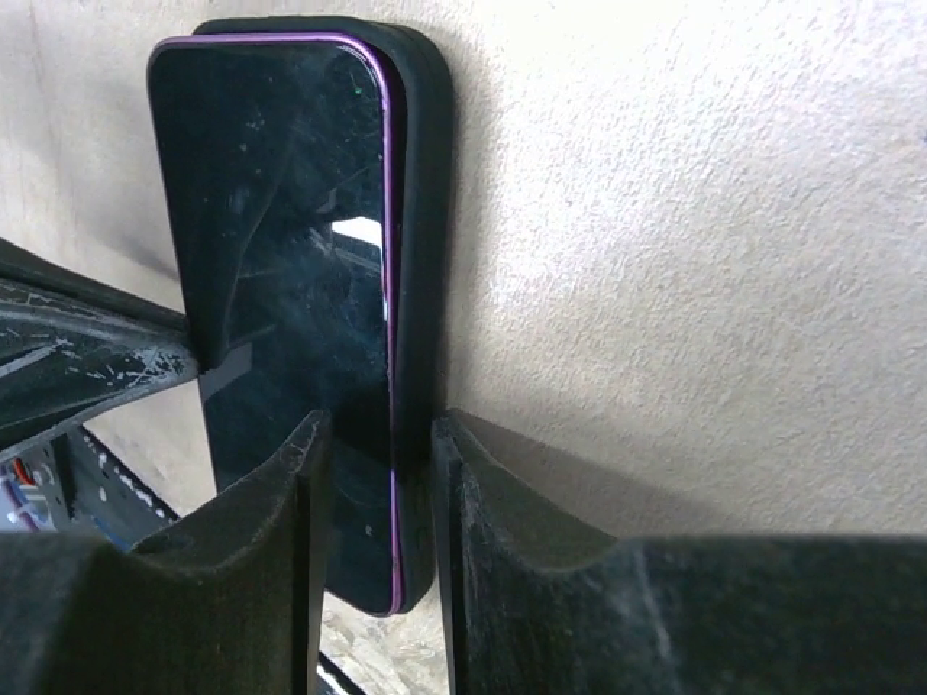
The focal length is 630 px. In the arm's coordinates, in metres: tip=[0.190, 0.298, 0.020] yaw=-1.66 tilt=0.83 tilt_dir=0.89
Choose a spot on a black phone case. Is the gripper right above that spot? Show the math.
Black phone case: pixel (416, 58)
Spot straight below the gripper: (381, 422)
Error right in the picture ≈ 0.008 m
Error up in the picture ≈ 0.078 m
Picture right, in the arm's axes = (cos(yaw), sin(yaw)) = (cos(-1.66), sin(-1.66)) = (-0.089, -0.996)
Picture up, in the arm's axes = (-sin(yaw), cos(yaw)) = (0.996, -0.089)
Move = error right × picture right + error up × picture up = 0.008 × (-0.089, -0.996) + 0.078 × (0.996, -0.089) = (0.077, -0.015) m
New position = tip + move = (0.190, 0.298) + (0.077, -0.015) = (0.267, 0.283) m
Distance to move = √(0.077² + (-0.015)²) = 0.078 m
Lined up (within 0.02 m)? 0.078 ≥ 0.02, so no
